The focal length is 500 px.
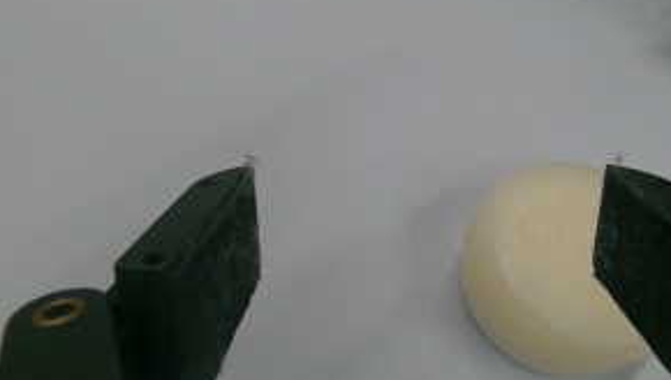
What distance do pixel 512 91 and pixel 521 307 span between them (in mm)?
122

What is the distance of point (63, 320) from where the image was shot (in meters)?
0.067

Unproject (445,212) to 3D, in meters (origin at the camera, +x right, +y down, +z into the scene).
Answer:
(0.043, 0.008, 0.191)

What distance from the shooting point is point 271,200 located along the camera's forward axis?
0.637 ft

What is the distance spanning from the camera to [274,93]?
8.84 inches

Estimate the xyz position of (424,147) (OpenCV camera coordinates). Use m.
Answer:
(0.038, -0.018, 0.208)

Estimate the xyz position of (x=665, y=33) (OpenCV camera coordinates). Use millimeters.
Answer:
(176, -83, 250)

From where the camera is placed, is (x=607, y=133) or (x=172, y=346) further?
(x=607, y=133)

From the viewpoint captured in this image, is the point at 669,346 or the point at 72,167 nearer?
the point at 669,346

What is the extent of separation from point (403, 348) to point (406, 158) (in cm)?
7.7

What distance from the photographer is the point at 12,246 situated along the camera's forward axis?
0.606 ft

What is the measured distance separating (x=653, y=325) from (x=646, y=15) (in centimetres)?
24.5

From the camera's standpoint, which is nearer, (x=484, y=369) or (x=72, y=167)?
(x=484, y=369)

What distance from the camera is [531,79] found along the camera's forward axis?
0.754 feet

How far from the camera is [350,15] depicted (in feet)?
0.839

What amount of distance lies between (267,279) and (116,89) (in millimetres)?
116

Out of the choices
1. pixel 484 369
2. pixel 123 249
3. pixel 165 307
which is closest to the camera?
pixel 165 307

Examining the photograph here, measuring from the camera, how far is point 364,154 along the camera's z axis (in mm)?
206

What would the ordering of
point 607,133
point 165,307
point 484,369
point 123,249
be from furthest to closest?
point 607,133
point 123,249
point 484,369
point 165,307

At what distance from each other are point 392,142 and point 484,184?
0.042 m

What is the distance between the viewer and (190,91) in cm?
22.6

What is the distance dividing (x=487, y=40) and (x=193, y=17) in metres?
0.149

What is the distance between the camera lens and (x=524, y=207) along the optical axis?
15.1cm
